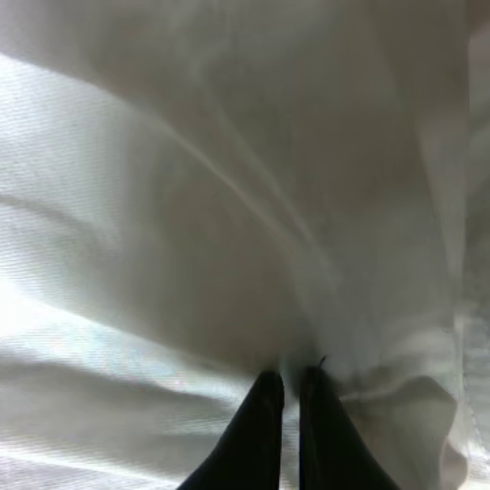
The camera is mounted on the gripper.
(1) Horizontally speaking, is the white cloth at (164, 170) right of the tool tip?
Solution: no
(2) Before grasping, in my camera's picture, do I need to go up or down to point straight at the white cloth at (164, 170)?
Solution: up
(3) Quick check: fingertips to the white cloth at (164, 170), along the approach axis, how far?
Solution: 1.0cm
